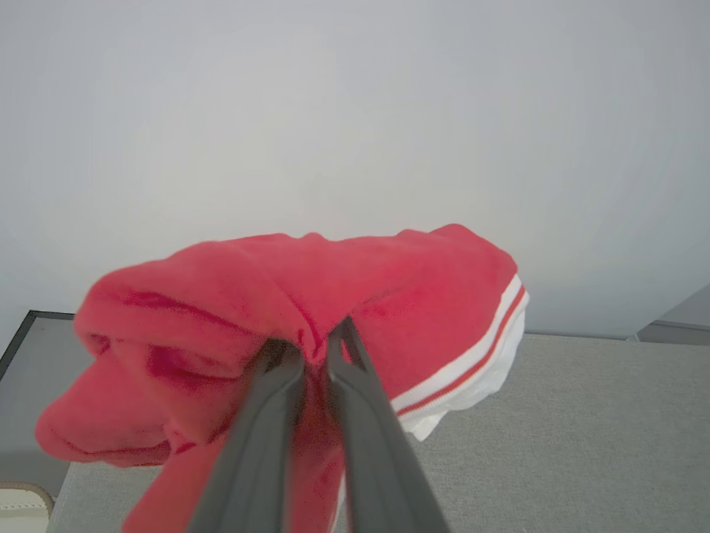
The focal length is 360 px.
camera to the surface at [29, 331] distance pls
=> The camera is 79.3 cm from the surface at [29, 331].
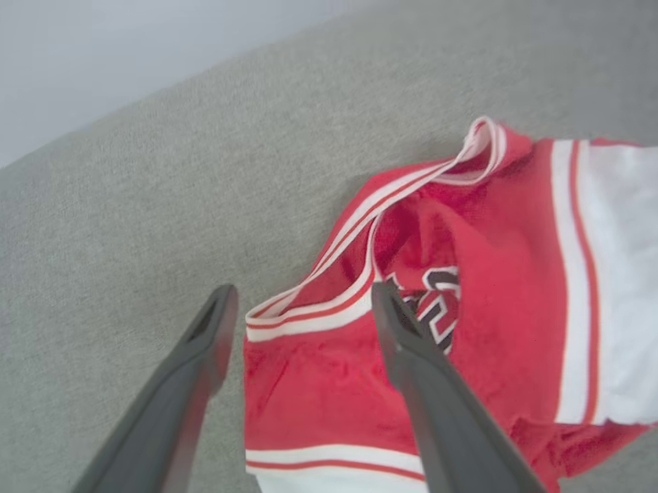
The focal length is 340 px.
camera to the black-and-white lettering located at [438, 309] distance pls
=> The camera is 16.2 cm from the black-and-white lettering located at [438, 309].
